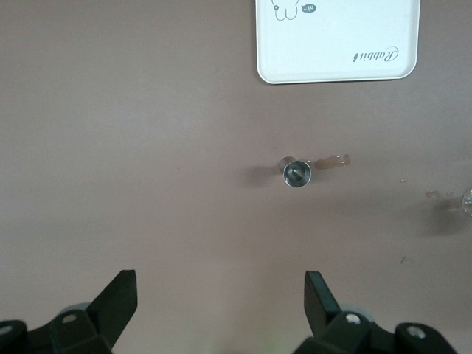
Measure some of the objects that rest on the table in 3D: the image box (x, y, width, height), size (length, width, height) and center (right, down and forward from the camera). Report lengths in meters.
small metallic cup: [279, 156, 33, 31]; [0.049, 0.047, 0.107]; [0.109, -0.014, 0.549] m

